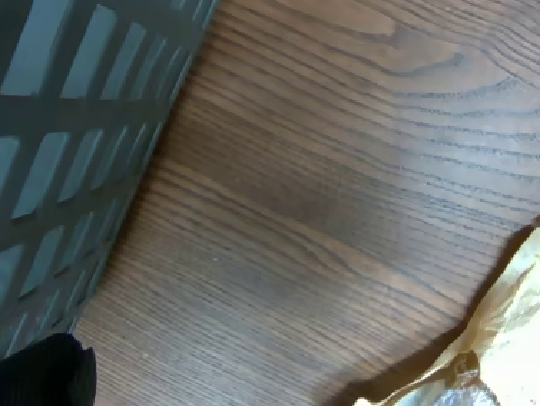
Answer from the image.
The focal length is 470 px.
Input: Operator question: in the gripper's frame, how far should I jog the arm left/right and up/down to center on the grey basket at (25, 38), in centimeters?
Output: Left: 5.7 centimeters / up: 6.0 centimeters
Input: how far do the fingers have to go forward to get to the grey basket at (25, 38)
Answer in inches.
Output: 1.1 inches
